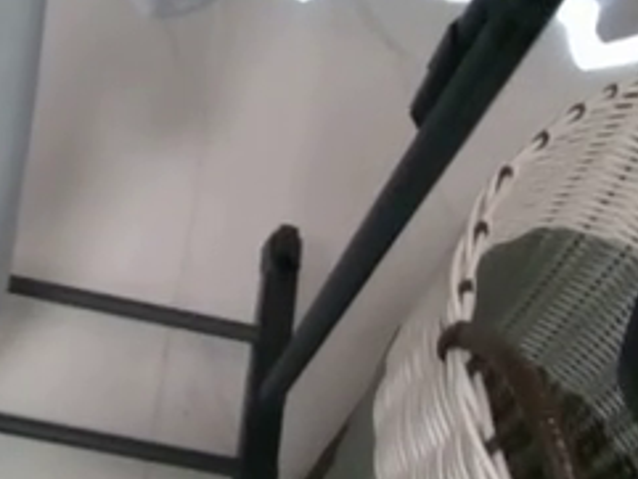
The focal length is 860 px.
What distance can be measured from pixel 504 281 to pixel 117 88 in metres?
0.53

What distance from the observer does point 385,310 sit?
98.0cm

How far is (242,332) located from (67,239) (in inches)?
8.18

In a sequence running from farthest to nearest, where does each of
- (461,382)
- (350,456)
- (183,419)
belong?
1. (183,419)
2. (350,456)
3. (461,382)

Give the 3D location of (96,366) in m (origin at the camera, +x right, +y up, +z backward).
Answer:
(-0.221, -0.126, -0.831)

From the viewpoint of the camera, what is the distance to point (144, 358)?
2.788ft

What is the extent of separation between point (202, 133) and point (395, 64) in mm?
292

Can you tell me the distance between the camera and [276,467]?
0.82m

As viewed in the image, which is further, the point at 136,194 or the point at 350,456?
the point at 136,194

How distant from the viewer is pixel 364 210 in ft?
3.37

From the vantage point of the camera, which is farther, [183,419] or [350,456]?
[183,419]

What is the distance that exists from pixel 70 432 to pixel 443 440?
0.47 m

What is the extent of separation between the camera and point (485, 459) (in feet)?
1.27

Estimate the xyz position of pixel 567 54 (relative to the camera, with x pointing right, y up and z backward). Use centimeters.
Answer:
(34.6, 25.6, -127.7)

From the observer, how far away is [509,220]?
596 millimetres

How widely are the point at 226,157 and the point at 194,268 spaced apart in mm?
152

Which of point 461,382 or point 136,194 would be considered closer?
point 461,382

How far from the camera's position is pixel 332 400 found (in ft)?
2.96

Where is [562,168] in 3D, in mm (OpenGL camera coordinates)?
(163, 46, -609)

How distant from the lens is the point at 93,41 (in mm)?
1028

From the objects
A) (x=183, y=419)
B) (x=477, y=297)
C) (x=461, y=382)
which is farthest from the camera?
(x=183, y=419)

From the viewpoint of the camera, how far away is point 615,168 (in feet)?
2.13

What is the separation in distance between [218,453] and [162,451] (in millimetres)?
57
